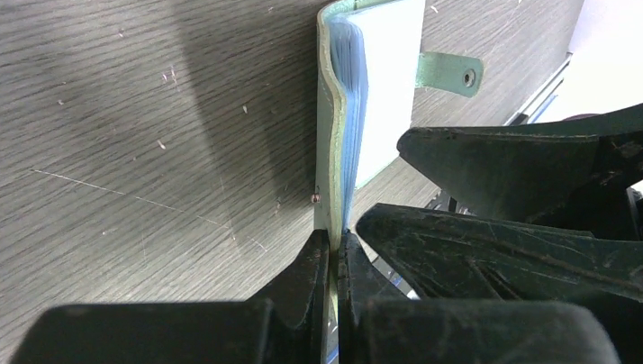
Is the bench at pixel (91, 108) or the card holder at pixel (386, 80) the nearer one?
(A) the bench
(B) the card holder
(A) the bench
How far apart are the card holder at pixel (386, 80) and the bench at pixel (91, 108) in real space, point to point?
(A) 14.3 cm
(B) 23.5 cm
(A) 14.3 cm
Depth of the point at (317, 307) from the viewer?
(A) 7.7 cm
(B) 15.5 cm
(A) 7.7 cm
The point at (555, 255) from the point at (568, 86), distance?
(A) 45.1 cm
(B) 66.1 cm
(B) 66.1 cm
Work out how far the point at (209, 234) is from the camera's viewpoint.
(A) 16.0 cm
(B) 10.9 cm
(A) 16.0 cm
